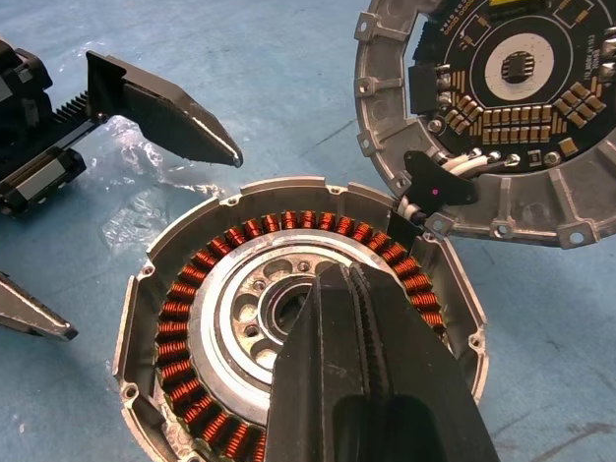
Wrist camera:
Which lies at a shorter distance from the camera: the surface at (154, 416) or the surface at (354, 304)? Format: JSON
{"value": "surface at (354, 304)"}
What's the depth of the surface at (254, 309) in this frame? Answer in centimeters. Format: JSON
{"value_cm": 11.4}
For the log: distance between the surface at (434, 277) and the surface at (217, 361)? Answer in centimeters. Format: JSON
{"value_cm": 6.9}
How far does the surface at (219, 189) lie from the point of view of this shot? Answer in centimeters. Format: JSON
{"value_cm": 18.2}
